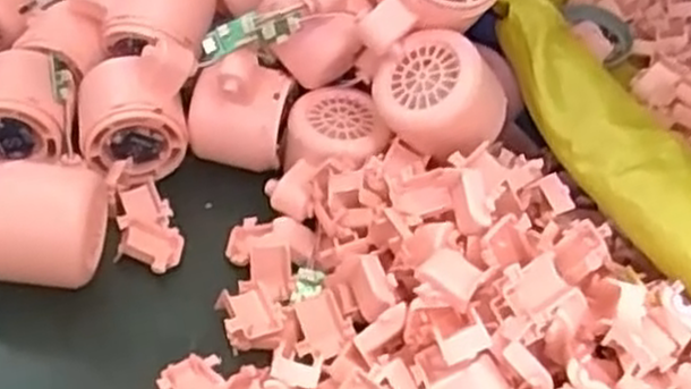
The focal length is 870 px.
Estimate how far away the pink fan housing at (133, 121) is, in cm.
48.3
